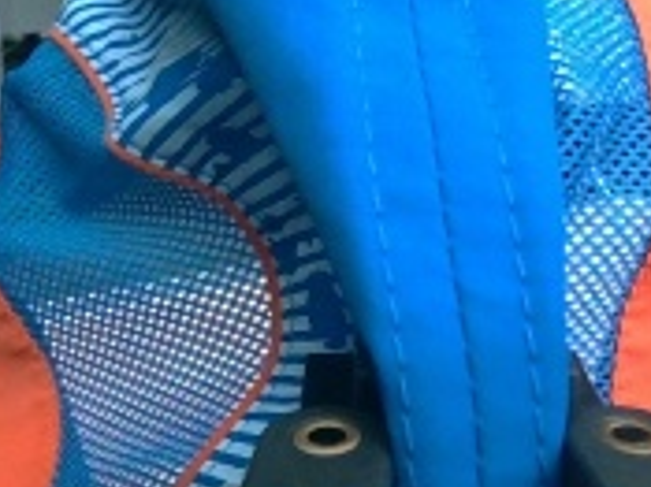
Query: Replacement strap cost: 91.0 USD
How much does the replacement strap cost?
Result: 91.0 USD
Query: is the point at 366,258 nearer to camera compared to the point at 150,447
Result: yes
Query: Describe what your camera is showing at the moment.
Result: I see a close-up of blue fabric with pale stitching, patterned cloth and mesh panels beside it, orange material at the edges, and dark parts with metal-rimmed holes at the bottom.
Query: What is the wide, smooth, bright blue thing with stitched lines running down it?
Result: It is a piece of blue fabric, perhaps a strap or part of a garment or bag.
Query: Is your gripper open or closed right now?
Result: It looks partly open, with the blue fabric between its two dark fingers.
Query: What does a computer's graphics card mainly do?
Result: It processes and renders the images that are shown on the screen.
